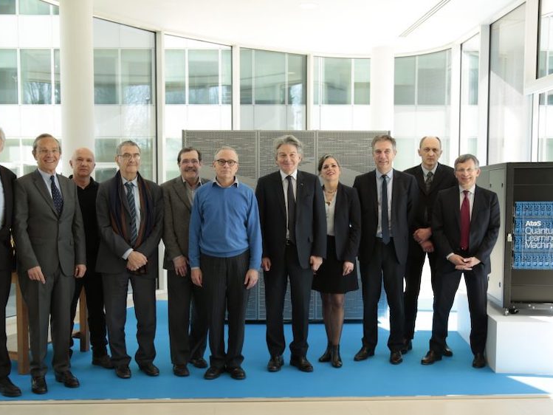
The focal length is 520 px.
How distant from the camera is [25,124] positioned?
6003 mm

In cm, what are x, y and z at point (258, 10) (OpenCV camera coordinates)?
(-24, -261, 693)

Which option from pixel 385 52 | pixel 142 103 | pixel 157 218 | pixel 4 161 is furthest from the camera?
pixel 385 52

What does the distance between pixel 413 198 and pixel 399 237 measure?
1.25 feet

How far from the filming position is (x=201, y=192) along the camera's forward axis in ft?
13.1

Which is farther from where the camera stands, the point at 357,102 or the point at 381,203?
the point at 357,102

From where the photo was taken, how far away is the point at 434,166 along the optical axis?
4.85m

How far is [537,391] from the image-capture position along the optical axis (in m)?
3.99

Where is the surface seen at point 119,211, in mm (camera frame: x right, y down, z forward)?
(-1227, 32, 4023)

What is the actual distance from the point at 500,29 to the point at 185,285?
5816 mm

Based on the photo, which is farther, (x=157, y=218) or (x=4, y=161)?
(x=4, y=161)

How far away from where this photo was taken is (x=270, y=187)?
4.28m

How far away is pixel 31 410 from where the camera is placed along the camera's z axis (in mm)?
3433

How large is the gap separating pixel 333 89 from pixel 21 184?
6.59m

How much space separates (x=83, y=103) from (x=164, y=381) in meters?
3.46

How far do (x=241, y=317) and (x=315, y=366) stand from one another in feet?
2.85

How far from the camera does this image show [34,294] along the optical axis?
3.71 m

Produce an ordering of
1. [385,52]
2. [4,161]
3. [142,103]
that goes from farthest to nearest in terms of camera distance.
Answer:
[385,52] → [142,103] → [4,161]

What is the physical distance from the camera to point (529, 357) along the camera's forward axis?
14.5 feet

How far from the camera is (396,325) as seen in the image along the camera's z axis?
4634 millimetres

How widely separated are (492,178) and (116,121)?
4826 mm

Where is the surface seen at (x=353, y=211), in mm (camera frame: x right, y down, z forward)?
(648, 35, 4477)

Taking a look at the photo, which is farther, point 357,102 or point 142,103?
point 357,102
